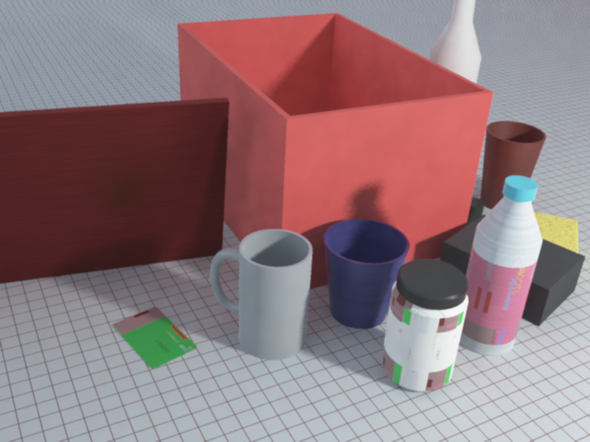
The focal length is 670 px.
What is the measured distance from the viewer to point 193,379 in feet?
2.171

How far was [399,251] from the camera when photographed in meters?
0.739

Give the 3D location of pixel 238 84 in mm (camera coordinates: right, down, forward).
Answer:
(-65, -158, 780)

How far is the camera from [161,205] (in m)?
0.771

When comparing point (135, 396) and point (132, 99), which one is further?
point (132, 99)

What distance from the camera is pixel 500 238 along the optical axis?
2.128 ft

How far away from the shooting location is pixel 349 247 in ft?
2.515

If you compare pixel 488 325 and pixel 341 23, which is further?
pixel 341 23

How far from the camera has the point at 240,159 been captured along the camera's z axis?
2.699 feet

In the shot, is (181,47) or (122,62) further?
(122,62)

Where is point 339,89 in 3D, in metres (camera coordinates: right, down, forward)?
(0.072, -0.213, 1.089)

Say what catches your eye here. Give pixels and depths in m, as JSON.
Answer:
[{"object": "bottle", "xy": [501, 269], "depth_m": 0.658}, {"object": "cup", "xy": [508, 156], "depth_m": 0.932}]

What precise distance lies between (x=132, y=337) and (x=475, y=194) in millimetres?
573

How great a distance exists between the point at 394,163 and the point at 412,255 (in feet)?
0.467

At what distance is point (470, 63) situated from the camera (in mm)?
987

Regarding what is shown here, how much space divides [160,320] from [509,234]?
0.375m

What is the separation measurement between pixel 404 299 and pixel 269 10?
1520 millimetres

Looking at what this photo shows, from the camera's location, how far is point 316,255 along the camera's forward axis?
778mm
